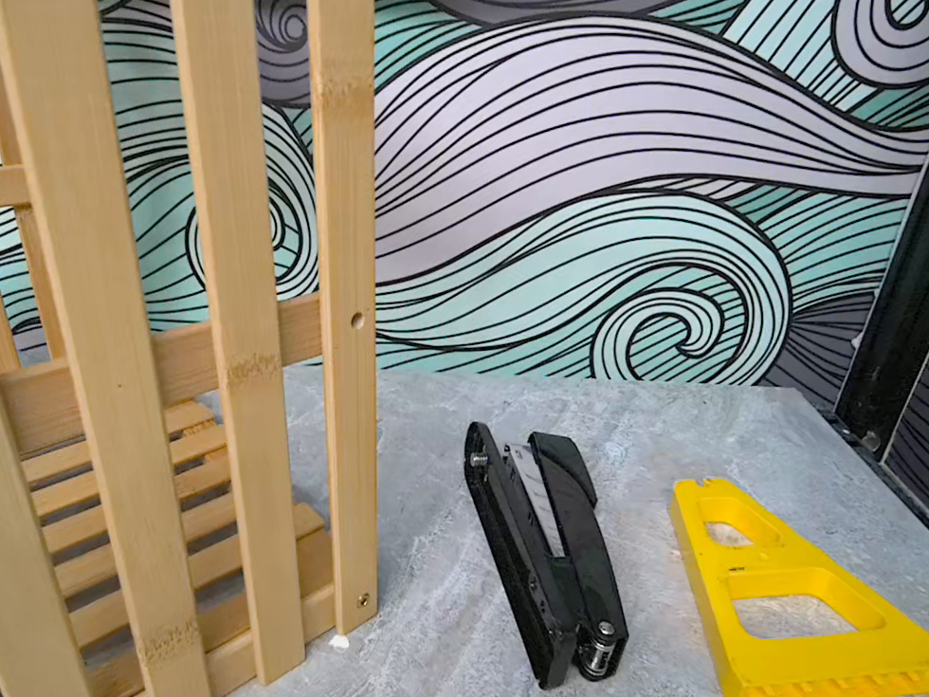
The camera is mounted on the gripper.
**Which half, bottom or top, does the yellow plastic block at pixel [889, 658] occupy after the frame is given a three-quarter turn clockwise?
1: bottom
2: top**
2

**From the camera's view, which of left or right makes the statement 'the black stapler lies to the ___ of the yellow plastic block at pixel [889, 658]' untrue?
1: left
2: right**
2

